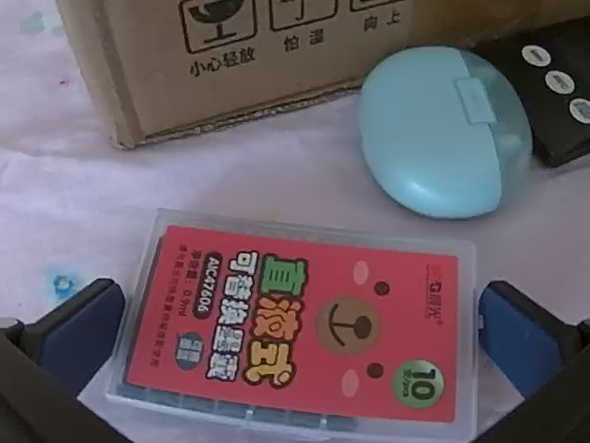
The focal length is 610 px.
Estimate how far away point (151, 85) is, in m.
0.165
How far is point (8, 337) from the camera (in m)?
0.094
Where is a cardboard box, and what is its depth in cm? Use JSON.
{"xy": [194, 16], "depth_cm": 15.3}
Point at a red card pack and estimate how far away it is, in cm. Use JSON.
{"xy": [258, 324], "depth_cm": 14.0}
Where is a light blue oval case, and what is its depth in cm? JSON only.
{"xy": [444, 127], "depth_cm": 16.5}
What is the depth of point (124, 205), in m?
0.171
